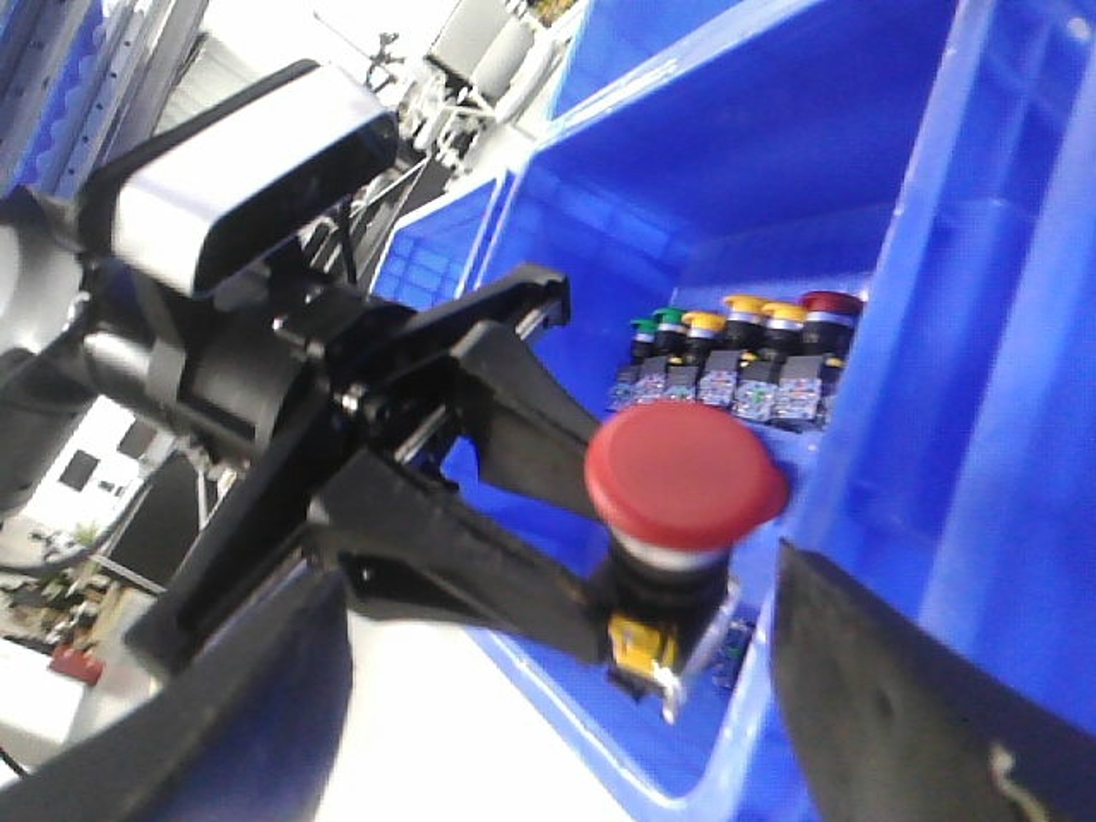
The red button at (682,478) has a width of four centimetres.
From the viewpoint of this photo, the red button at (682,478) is seventeen centimetres away.
